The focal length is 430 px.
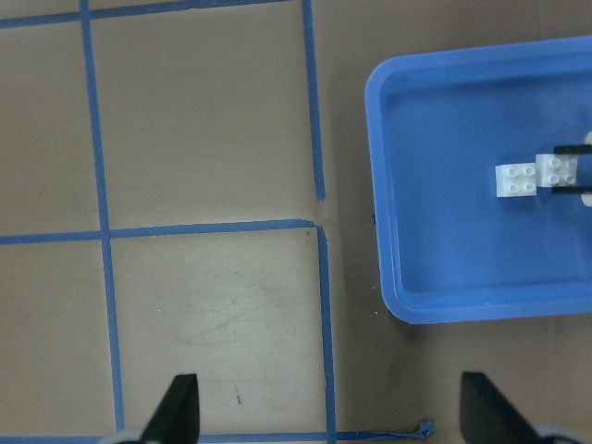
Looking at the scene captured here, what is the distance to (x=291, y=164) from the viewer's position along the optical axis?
1.510 feet

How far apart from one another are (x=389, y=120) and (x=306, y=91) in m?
0.093

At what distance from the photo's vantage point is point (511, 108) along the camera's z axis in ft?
1.451

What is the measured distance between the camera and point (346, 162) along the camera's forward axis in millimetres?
457

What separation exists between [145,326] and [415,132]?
1.193ft

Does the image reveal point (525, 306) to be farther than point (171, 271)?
No

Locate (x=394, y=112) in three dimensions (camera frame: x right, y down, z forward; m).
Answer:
(0.099, -0.114, 0.448)

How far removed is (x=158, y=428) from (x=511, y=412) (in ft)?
0.313

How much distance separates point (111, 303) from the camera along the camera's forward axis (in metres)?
0.481

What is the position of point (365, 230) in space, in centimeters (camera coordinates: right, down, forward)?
(7.1, 1.0, 46.0)

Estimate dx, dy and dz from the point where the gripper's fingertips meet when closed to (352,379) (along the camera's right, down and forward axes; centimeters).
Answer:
(4.6, 11.6, 31.1)

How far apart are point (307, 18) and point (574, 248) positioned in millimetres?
371

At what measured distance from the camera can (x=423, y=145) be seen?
449mm

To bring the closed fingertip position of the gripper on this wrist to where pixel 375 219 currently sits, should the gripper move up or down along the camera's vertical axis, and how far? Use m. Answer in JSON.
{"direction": "up", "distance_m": 0.060}

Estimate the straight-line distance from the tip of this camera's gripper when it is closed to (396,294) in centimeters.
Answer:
28.3

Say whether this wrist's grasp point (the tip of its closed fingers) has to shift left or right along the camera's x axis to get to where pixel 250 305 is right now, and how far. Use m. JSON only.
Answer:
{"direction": "left", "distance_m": 0.067}

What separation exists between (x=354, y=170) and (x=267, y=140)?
99 mm

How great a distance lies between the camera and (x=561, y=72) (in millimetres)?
434

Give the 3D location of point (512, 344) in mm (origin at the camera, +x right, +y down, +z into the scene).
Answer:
(228, 132, 458)

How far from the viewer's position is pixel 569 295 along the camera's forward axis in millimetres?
437

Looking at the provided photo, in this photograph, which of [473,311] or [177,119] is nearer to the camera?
[473,311]

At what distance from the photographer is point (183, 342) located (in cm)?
48.0

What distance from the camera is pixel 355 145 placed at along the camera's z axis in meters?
0.455

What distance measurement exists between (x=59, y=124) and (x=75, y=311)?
8.26 inches
